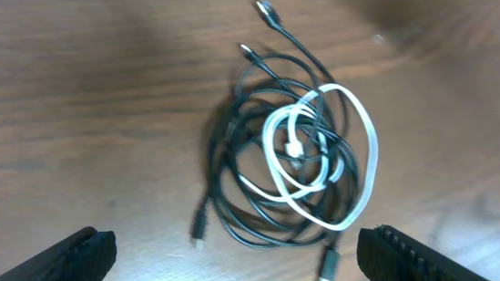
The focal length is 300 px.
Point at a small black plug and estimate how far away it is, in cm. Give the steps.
Position in the image: (200, 222)
Opposite edges: (196, 247), (201, 209)
Span in pixels = sqrt((201 - 196)^2 + (247 - 209)^2) = 38 px
Real span ≈ 3.2 cm
Depth = focal length * real span / span in pixels = 300 * 3.2 / 38 = 25.3 cm
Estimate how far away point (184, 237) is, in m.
0.250
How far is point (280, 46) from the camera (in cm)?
31.4
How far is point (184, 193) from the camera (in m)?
0.257
